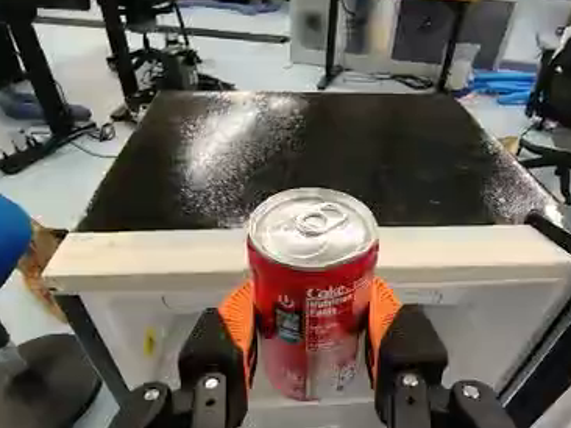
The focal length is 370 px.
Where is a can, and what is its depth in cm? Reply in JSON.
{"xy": [312, 236], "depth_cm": 15.6}
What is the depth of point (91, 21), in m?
4.279
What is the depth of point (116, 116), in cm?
230.0
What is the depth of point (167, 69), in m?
2.154
